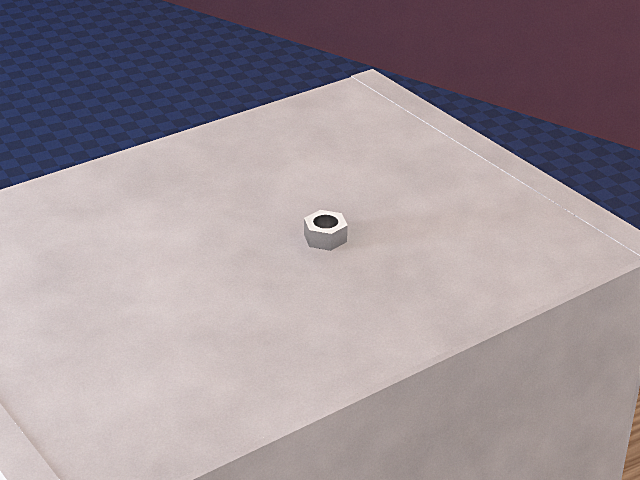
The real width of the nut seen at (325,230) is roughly 2.1 cm.
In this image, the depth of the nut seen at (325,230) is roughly 63.2 cm.
